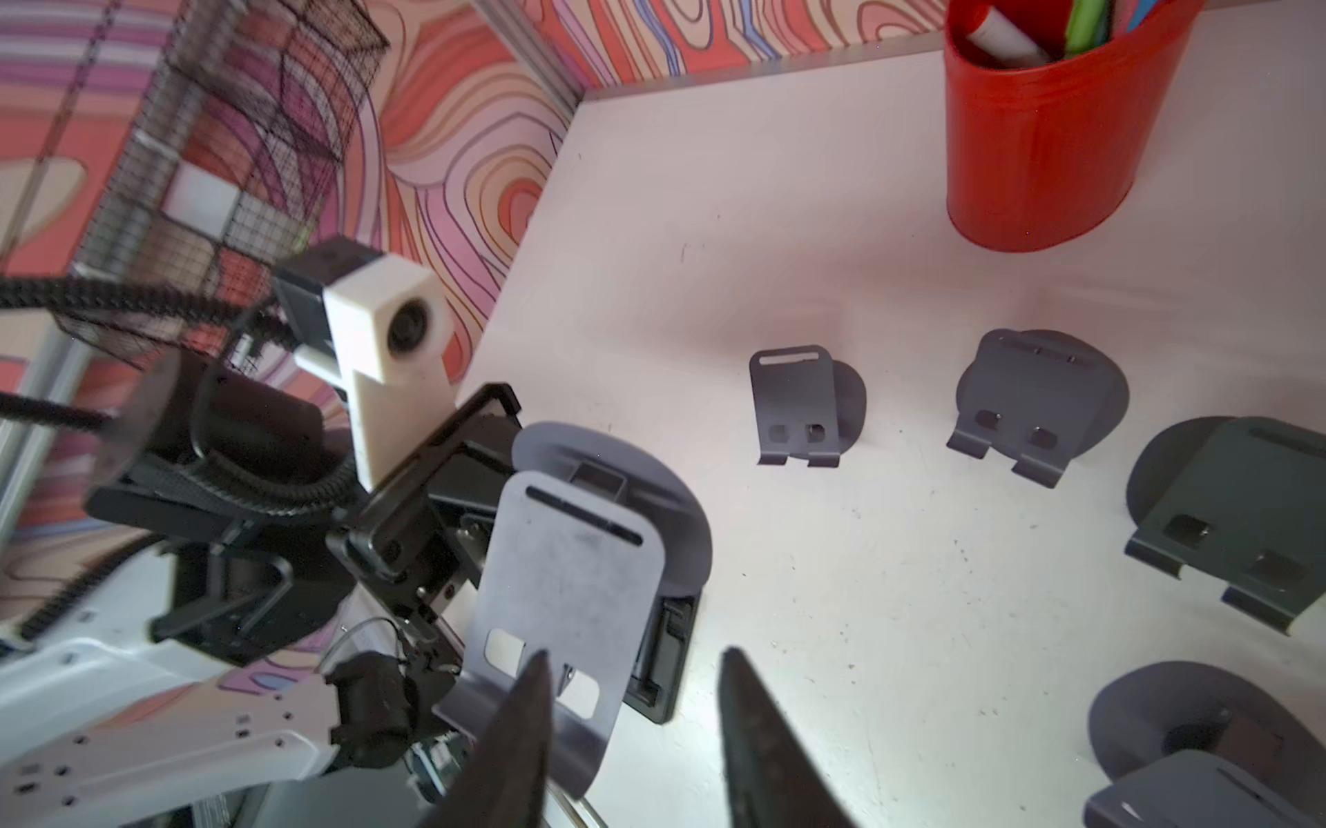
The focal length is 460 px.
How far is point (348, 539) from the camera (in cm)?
18.0
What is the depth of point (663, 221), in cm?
56.2
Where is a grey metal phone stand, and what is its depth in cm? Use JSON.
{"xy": [1043, 392], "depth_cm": 26.0}
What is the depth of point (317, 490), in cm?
19.6
